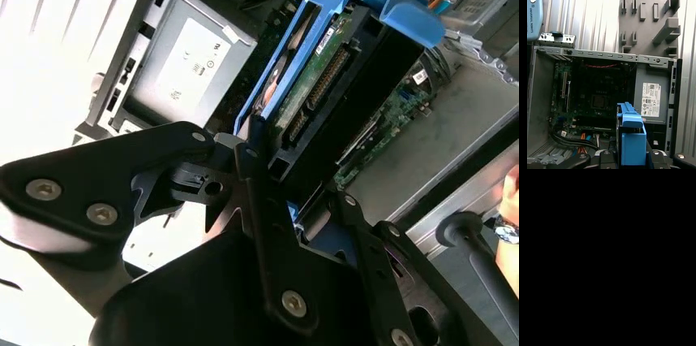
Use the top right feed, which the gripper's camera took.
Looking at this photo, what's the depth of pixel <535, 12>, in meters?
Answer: 0.458 m
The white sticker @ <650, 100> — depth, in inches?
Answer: 12.6 in
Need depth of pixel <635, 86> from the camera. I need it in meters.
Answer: 0.322 m
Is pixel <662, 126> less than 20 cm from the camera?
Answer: No
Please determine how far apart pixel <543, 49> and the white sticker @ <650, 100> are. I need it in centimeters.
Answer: 26.9 cm
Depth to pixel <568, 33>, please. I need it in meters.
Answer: 0.494 m
